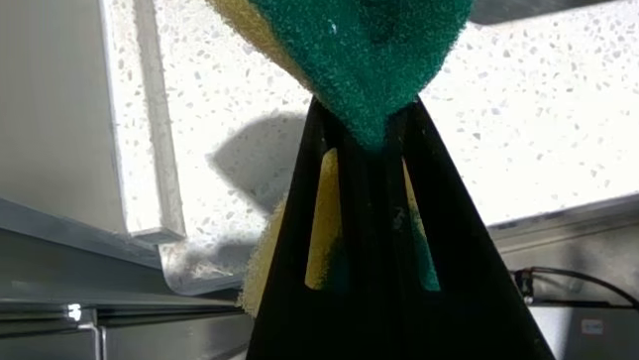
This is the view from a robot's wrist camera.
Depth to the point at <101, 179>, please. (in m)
The point at <101, 179> lies at roughly 0.268 meters from the camera.
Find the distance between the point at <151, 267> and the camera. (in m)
From the viewpoint of this photo, the point at <151, 267> is 0.315 meters away.
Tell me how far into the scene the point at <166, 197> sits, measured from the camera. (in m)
Seen from the camera, the point at <166, 197> lies at a depth of 0.289 meters.
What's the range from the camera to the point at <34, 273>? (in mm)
The estimated depth of the point at <34, 273> from the camera is 239 millimeters.
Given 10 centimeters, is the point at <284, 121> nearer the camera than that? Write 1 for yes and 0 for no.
0
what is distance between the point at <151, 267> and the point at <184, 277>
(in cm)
A string stretched from the point at <151, 267> to the point at <184, 277> would measure 2.1 centimeters.
